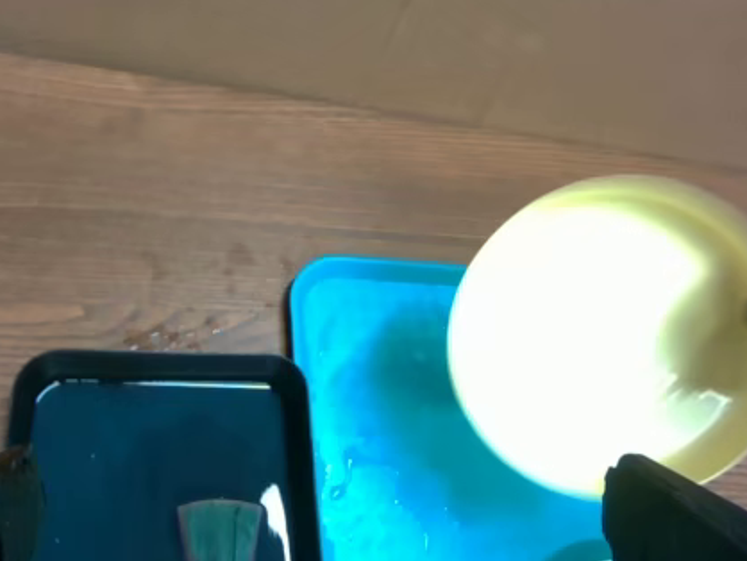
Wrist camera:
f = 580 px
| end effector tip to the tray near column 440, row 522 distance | 15 in |
